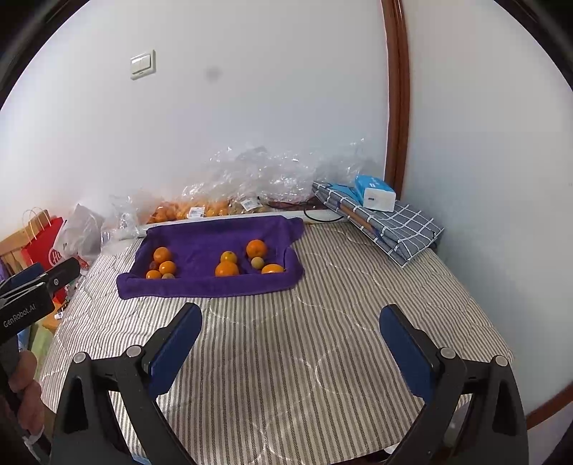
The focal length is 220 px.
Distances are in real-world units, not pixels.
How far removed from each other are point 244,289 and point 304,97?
1.815 ft

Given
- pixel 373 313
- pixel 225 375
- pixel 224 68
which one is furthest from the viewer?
pixel 224 68

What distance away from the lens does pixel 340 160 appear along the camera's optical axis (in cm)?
64.4

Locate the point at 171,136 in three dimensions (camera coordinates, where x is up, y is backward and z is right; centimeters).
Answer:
(32.4, -53.9, -36.0)

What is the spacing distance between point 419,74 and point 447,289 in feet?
1.974

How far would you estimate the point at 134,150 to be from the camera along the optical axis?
20.85 inches

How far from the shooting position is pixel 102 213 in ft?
2.003

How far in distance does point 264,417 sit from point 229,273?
0.239 metres

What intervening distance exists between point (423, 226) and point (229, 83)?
0.658 m

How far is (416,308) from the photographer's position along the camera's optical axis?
327 mm

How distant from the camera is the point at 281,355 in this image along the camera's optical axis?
10.86 inches

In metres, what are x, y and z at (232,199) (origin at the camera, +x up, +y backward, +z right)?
(0.125, -0.604, -0.163)

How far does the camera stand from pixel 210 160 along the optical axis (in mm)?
604

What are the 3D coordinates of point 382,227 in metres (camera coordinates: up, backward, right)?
(0.033, -0.429, 0.191)

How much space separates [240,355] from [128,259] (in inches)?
16.04

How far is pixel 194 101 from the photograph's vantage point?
1.637 feet

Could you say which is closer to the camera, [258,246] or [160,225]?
[258,246]

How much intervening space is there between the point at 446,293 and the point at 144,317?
1.865 ft

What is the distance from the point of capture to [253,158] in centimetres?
61.5

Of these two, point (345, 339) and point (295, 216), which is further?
point (295, 216)

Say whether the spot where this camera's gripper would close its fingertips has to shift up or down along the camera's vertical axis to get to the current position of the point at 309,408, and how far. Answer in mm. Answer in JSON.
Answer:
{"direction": "down", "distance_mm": 163}

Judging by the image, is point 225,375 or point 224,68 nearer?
point 225,375

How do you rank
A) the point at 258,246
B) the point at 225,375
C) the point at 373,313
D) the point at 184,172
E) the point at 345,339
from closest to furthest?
the point at 225,375, the point at 345,339, the point at 373,313, the point at 258,246, the point at 184,172

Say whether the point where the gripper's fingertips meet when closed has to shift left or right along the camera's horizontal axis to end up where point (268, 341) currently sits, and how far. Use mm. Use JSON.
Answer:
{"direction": "left", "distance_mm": 33}

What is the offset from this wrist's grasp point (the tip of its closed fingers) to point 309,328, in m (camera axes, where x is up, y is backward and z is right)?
(-0.091, -0.184, 0.028)

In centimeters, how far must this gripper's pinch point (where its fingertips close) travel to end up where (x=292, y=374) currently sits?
18.2

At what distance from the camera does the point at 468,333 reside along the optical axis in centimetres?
26.4
